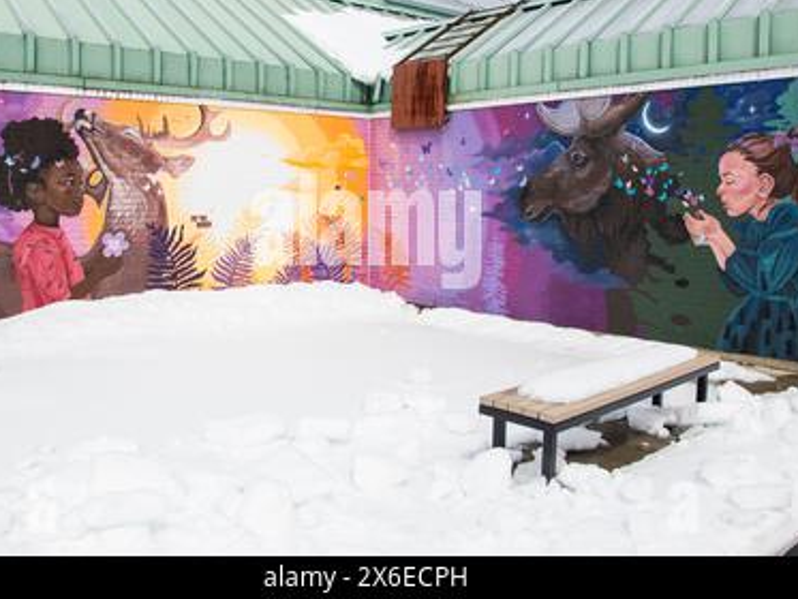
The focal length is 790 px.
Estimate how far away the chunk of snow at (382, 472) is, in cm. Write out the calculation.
Edge pixels: (351, 474), (407, 474)
Actual size ≈ 34.8 cm
Size in pixels = 407 - 351 = 56 px
Depth = focal length × actual size / size in pixels = 790 × 34.8 / 56 = 490.9 cm
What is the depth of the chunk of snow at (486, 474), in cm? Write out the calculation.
Edge pixels: (461, 471), (512, 471)
Actual size ≈ 31.7 cm
Size in pixels = 512 - 461 = 51 px
Depth = focal length × actual size / size in pixels = 790 × 31.7 / 51 = 491.0 cm
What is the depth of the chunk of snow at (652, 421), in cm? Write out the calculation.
Edge pixels: (625, 415), (679, 429)
Actual size ≈ 44.4 cm
Size in pixels = √((679 - 625)² + (429 - 415)²) = 56 px
Depth = focal length × actual size / size in pixels = 790 × 44.4 / 56 = 626.4 cm
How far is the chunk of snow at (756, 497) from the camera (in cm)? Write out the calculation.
Edge pixels: (729, 496), (791, 498)
Actual size ≈ 36.6 cm
Size in pixels = √((791 - 729)² + (498 - 496)²) = 62 px
Depth = focal length × actual size / size in pixels = 790 × 36.6 / 62 = 466.4 cm
